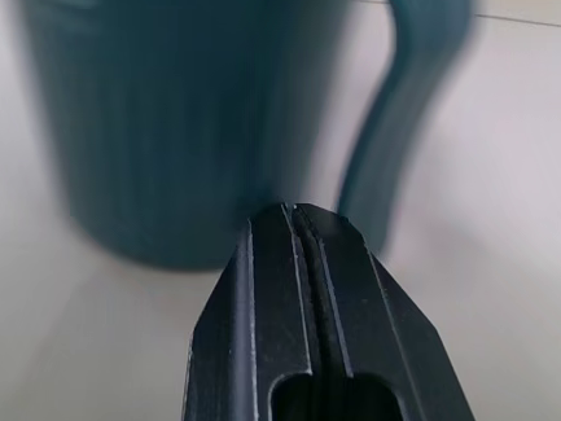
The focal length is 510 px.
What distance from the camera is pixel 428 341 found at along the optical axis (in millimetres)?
64

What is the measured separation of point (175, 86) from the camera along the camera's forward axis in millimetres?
90

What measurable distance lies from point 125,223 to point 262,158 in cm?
4.0

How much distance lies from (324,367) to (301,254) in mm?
18

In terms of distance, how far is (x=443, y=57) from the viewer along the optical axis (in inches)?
2.92

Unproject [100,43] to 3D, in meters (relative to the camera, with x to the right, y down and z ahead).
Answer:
(-0.031, -0.029, 0.084)

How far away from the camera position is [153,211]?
0.364 feet

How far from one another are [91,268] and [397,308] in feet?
0.267

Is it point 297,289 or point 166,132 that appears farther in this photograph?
point 166,132

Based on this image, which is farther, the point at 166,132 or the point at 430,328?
the point at 166,132

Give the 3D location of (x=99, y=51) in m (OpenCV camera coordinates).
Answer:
(-0.031, -0.028, 0.085)

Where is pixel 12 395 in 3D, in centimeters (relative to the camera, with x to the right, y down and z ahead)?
(-5.3, 3.7, 9.7)

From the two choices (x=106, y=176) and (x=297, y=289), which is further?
(x=106, y=176)

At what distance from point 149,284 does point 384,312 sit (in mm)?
70

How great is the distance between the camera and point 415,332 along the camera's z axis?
0.211 ft

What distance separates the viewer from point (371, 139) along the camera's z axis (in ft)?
0.269

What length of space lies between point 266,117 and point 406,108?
0.027 meters

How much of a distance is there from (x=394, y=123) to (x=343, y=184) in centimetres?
1.4

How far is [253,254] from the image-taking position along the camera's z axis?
73 mm

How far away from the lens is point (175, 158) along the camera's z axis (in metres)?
0.099

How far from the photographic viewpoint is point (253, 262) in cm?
7.1
